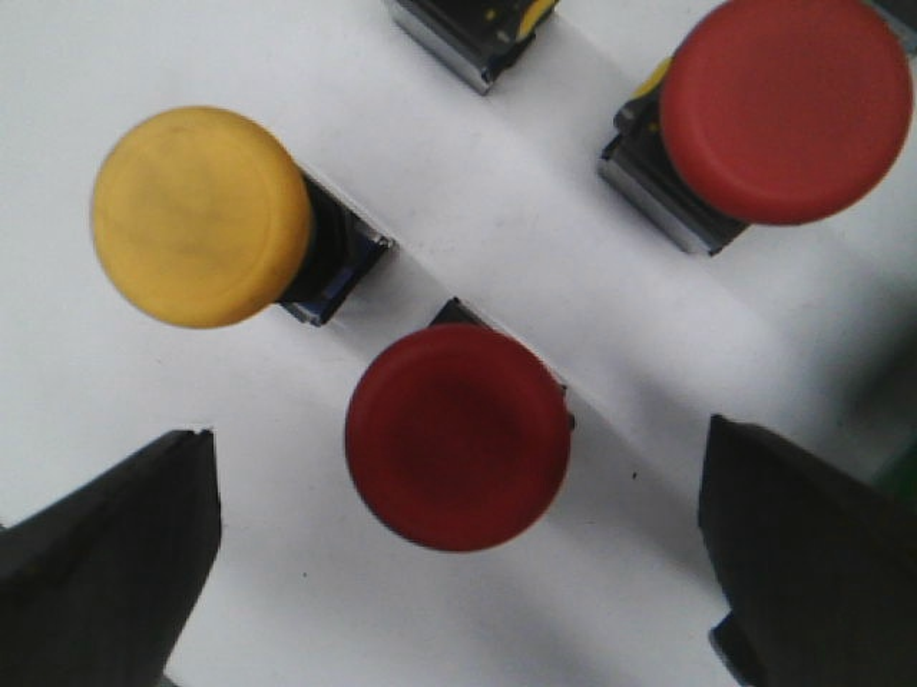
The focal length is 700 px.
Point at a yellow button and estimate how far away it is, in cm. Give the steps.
Position in the image: (202, 208)
Edges: (93, 217), (313, 217)
Apparent size = 313 - 93 = 220 px
True size ≈ 3.7 cm
Distance = focal length · true size / apparent size = 700 · 3.7 / 220 = 11.8 cm
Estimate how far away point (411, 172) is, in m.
0.191
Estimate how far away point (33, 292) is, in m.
0.200
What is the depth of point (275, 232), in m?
0.118
